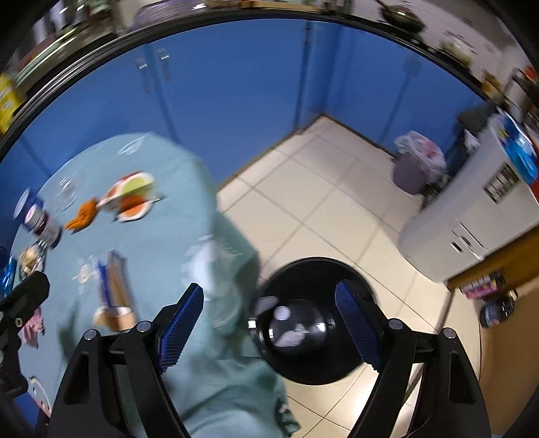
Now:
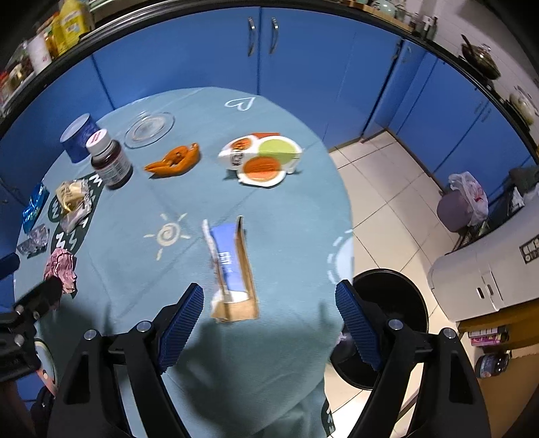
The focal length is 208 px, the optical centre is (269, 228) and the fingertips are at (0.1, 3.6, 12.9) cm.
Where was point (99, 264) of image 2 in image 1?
[53, 306]
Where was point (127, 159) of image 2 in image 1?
[56, 223]
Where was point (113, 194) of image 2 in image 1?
[53, 252]
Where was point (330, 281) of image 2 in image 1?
[184, 286]
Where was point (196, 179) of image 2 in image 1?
[97, 226]
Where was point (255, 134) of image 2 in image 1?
[123, 178]
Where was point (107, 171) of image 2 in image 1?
[44, 235]
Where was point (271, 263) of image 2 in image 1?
[142, 280]
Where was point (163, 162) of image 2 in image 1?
[77, 218]
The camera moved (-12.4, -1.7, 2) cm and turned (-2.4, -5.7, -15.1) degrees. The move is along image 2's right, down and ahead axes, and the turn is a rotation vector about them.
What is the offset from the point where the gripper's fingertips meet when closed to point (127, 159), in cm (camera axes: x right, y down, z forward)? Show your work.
Same point in image 1: (56, 223)
Lens distortion: too large to triangulate
Depth: about 19.7 cm
Right of the camera: about -17.1 cm
Down from the camera: about -8.3 cm
Offset = (right, down, depth) - fingertips = (-17.1, -8.3, 19.7) - (0.1, 3.6, 12.9) = (-17.2, -11.9, 6.8) cm
Would the fingertips close on that exact spot? no
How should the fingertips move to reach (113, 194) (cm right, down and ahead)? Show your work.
Same point in image 1: (53, 252)
Lens distortion: too large to triangulate
Depth: about 19.7 cm
Right of the camera: about -19.0 cm
Down from the camera: about -4.1 cm
Offset = (right, down, depth) - fingertips = (-19.0, -4.1, 19.7) - (0.1, 3.6, 12.9) = (-19.1, -7.7, 6.8) cm
Would the fingertips close on that exact spot? no
